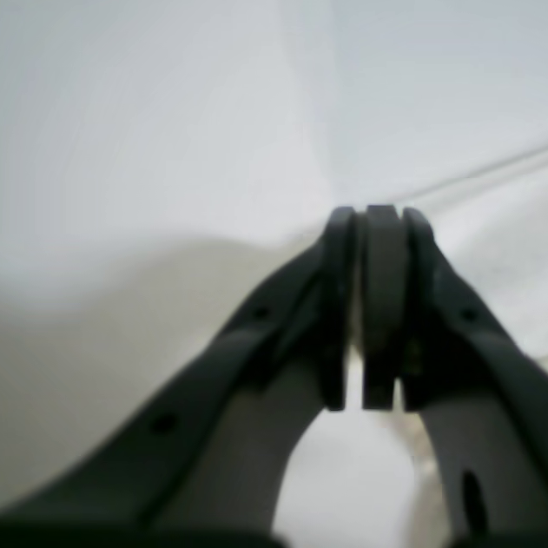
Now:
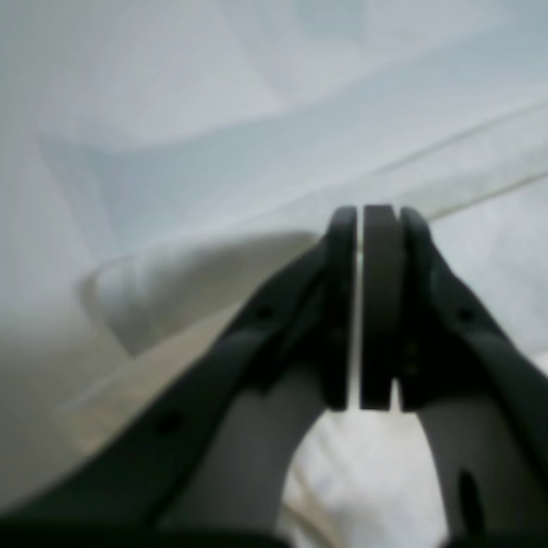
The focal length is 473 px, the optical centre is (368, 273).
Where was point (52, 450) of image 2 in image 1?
hidden
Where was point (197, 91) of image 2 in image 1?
[422, 103]
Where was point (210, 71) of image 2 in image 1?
[438, 85]
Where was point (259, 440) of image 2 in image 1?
on the gripper
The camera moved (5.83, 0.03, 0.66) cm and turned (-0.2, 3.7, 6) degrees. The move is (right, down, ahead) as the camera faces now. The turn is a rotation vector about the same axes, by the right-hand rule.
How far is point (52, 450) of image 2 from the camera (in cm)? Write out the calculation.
Match in image 1: hidden, so can't triangulate
Estimated depth ≈ 18.3 cm
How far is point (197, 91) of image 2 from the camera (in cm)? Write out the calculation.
Match in image 1: (422, 103)
Lens distortion: small
Corrected for the turn = (422, 103) rotated by (0.2, -3.7, -6) degrees = (373, 99)
Parallax in x = 373 − 197 = 176 px
Pixels from centre = 373 − 368 = 5 px
Depth = (focal length × move right − pixels from centre × move ahead) ÷ parallax = (473 × 5.83 − 5 × 0.66) ÷ 176 = (2757.59 − 3.3) ÷ 176 = 2754.29 ÷ 176 = 15.6 cm
